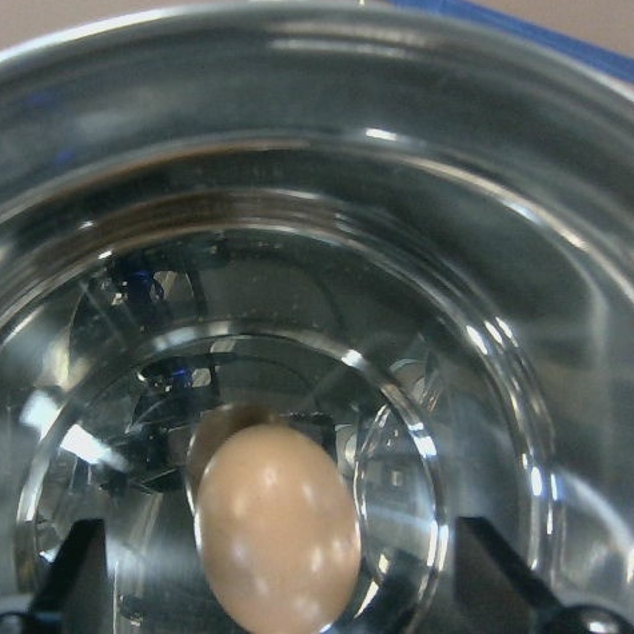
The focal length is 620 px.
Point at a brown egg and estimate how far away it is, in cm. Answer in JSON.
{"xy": [276, 527], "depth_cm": 14.8}
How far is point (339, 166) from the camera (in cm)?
13.6
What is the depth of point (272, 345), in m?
0.185
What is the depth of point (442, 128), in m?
0.114
